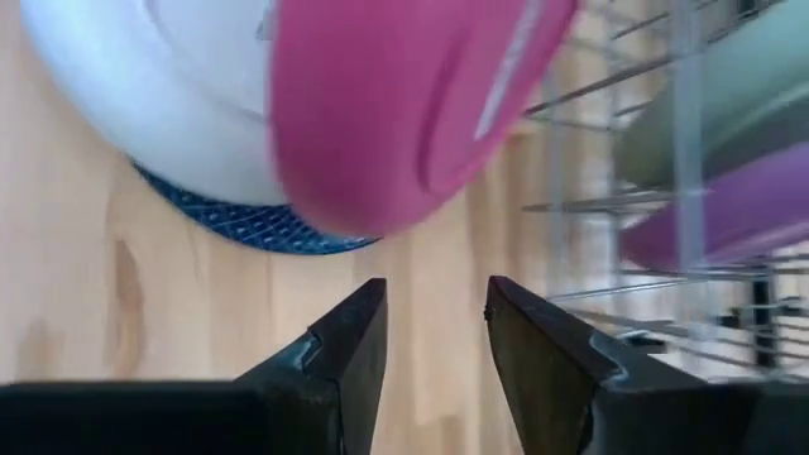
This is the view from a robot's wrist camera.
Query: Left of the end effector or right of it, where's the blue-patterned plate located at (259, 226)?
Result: left
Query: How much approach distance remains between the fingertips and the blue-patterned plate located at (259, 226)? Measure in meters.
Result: 0.121
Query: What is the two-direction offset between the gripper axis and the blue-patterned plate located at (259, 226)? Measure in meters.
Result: left 0.093, down 0.027
